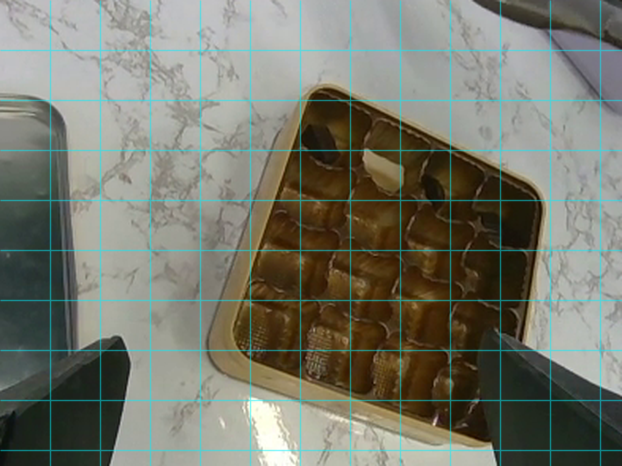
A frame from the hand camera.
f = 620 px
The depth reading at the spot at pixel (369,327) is 0.380m.
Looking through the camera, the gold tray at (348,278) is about 0.389m away.
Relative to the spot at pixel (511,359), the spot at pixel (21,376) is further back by 0.201m.
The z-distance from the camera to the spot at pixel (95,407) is 0.125m.
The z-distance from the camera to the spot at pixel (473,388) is 0.387m.
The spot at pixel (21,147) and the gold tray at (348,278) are 0.210m apart.
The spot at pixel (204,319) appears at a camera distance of 0.372m.
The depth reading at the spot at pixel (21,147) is 0.362m.
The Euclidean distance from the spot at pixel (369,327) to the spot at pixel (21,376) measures 0.200m.
